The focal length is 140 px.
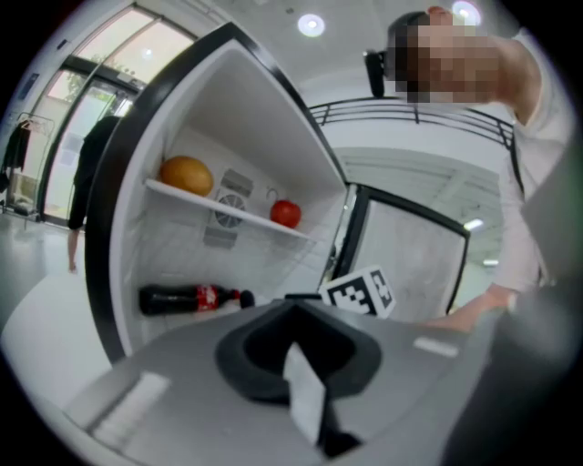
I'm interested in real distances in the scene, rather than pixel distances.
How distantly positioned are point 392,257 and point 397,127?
2092 mm

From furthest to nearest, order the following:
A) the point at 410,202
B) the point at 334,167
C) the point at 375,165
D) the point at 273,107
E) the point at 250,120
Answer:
the point at 375,165, the point at 410,202, the point at 334,167, the point at 250,120, the point at 273,107

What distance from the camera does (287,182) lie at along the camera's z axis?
1.321 feet

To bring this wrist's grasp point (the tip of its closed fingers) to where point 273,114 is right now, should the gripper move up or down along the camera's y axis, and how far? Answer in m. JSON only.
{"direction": "up", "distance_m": 0.223}

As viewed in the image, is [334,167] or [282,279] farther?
[282,279]

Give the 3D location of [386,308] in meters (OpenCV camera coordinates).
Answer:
(0.112, 0.090, 0.133)

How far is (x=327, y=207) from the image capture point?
368 millimetres

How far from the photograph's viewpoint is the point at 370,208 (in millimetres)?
318

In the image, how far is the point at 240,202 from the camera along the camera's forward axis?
1.095 ft

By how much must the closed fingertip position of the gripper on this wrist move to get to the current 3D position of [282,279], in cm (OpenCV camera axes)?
(-3.8, 8.9, 29.3)

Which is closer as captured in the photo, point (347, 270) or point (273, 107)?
point (273, 107)

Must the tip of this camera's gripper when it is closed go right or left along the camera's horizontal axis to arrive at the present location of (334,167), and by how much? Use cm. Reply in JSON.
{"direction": "right", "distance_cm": 8.0}

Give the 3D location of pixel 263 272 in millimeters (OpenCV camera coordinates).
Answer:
(-99, 135, 450)

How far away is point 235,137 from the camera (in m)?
0.230

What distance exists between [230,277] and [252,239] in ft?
0.418

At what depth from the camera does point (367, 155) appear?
1.569 meters

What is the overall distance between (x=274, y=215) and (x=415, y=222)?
1.224 ft

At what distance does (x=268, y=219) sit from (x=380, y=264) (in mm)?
342

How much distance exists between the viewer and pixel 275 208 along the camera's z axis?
0.320 metres

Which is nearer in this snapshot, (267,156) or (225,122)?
(225,122)

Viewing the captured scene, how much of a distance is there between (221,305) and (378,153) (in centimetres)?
210.3

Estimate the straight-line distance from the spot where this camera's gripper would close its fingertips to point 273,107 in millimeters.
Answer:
229

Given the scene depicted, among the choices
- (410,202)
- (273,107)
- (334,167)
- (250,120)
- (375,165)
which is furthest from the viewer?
(375,165)

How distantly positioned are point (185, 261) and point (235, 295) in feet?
0.524

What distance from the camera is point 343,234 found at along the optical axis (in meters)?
0.334

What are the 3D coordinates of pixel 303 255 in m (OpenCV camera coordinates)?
(0.031, 0.063, 0.381)

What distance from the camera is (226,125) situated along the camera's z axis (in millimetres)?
194
